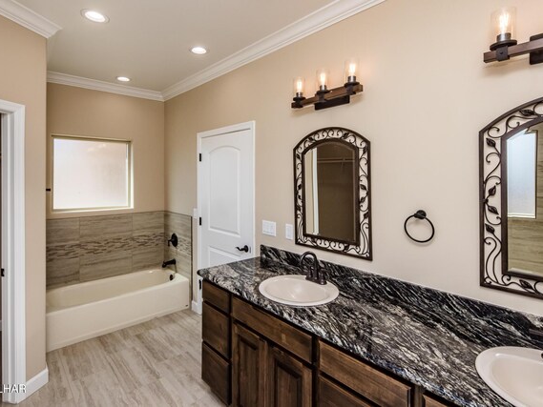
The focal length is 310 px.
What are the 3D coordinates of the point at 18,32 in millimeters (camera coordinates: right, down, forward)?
(-1757, -1185, 2082)

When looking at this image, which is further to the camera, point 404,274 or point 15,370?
point 15,370

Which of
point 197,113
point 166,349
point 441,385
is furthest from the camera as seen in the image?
point 197,113

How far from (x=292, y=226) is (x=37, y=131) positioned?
2.05 meters

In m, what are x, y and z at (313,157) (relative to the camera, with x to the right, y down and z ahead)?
(0.30, -0.33, 2.23)

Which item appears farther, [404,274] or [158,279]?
[158,279]

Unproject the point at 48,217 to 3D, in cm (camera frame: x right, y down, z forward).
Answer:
(-247, 16, 333)

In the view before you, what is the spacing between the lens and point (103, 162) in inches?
149

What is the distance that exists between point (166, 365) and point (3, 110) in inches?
90.3

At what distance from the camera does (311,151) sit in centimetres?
224

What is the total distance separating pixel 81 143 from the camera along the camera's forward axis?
3.61 m

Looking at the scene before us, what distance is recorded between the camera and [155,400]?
2198 millimetres

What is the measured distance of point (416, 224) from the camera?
1.73 m

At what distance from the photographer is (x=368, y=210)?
75.9 inches

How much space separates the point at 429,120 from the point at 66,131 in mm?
3621

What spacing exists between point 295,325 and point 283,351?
19cm

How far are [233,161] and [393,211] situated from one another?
64.5 inches

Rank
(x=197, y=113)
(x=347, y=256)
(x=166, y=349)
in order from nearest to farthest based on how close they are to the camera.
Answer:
1. (x=347, y=256)
2. (x=166, y=349)
3. (x=197, y=113)

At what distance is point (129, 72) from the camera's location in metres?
3.24

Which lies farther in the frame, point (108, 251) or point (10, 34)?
point (108, 251)

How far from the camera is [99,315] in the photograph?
3.10 m

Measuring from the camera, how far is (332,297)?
69.1 inches

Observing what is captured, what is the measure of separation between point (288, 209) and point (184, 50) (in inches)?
67.1
